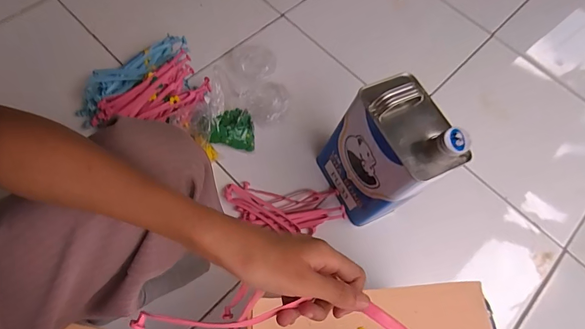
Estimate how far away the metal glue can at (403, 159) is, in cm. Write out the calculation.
Endpoints: (327, 182), (440, 110)
Physical span ≈ 23.1 cm
Span in pixels = √((440 − 327)² + (182 − 110)²) = 134 px
Focal length ≈ 370 px
Depth = focal length × physical span ÷ span in pixels = 370 × 23.1 ÷ 134 = 63.8 cm
